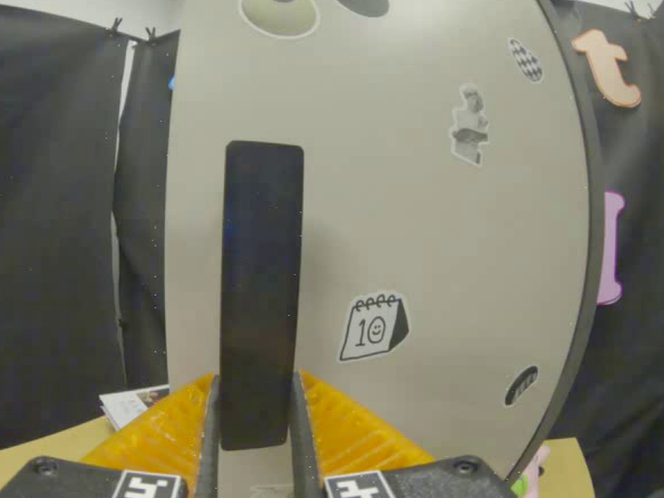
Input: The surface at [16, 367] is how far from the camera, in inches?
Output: 24.5 in.
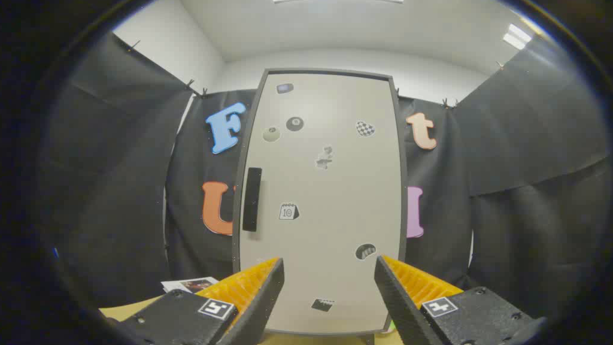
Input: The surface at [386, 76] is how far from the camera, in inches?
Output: 17.9 in.
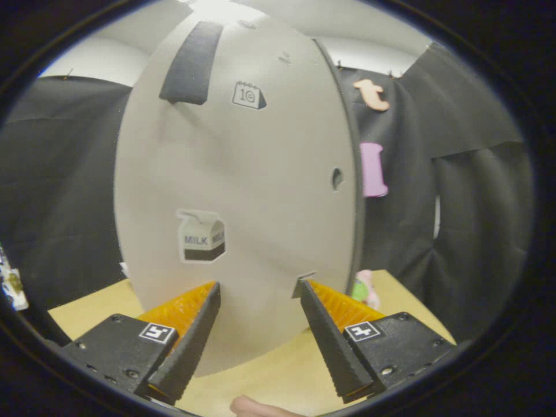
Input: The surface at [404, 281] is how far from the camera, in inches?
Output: 34.3 in.
